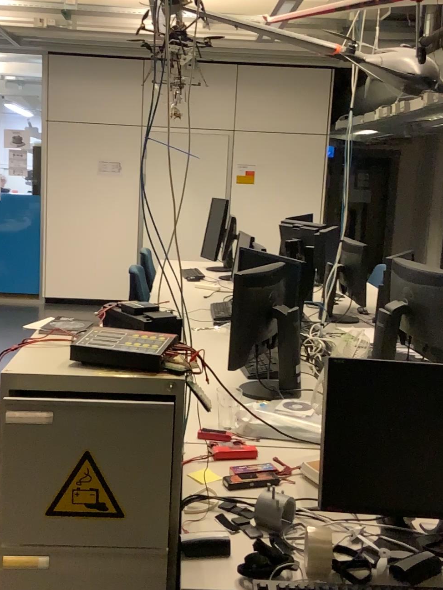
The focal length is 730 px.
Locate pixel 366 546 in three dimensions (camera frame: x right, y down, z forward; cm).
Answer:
(32, 56, 166)

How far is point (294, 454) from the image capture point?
7.18 feet

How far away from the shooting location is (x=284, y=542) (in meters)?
1.62

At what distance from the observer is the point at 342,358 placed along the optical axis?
183 cm

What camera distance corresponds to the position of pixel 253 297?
8.97ft

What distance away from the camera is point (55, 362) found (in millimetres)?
1704

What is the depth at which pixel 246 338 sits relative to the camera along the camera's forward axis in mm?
2751

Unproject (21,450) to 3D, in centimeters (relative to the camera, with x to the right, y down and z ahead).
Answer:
(-44, 34, 158)

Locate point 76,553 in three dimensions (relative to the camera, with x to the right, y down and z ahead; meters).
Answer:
(-0.32, 0.57, 1.62)

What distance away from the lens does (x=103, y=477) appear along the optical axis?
5.24 feet

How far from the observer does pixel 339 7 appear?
1903mm

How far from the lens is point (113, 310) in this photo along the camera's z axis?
6.62 ft

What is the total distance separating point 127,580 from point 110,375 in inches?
18.1
